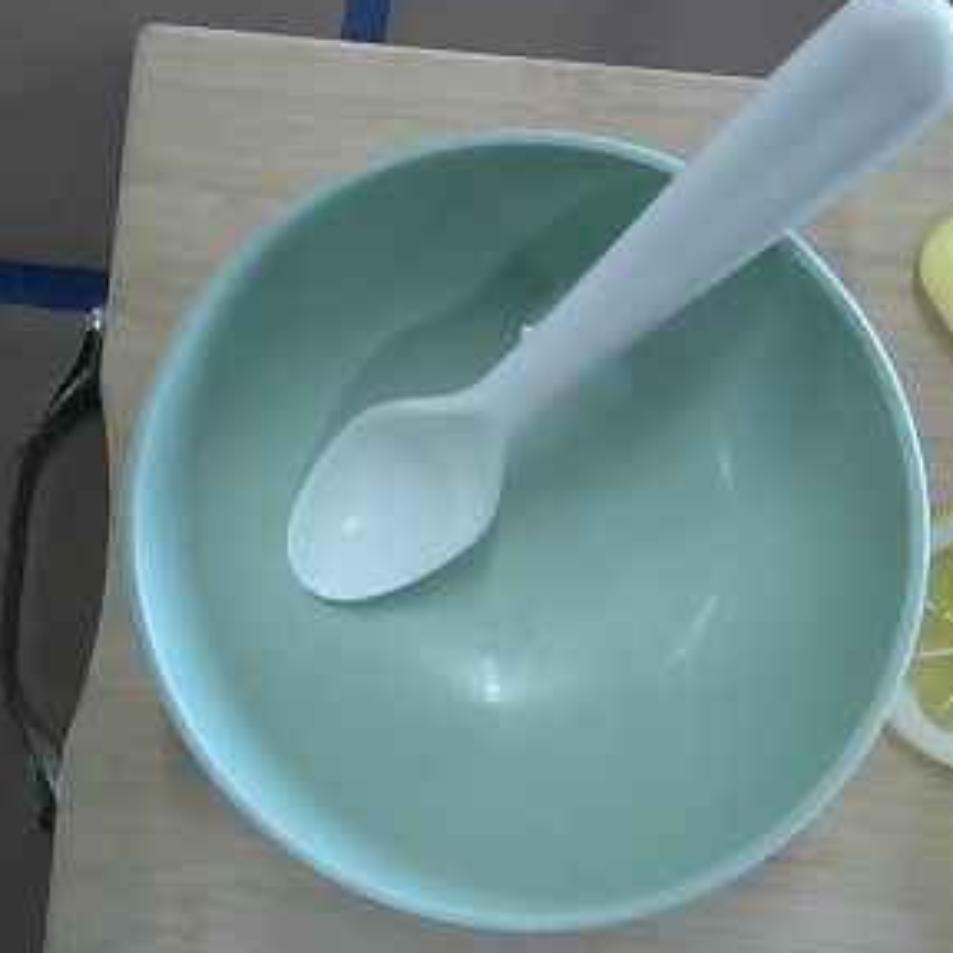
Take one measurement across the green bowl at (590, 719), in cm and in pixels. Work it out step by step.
Actual span ≈ 13.5 cm
Opposite edges: (504, 134), (551, 926)
Span in pixels = √((551 − 504)² + (926 − 134)²) = 793 px
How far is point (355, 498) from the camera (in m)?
0.302
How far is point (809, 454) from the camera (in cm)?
27.8
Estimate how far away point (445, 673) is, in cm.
30.8
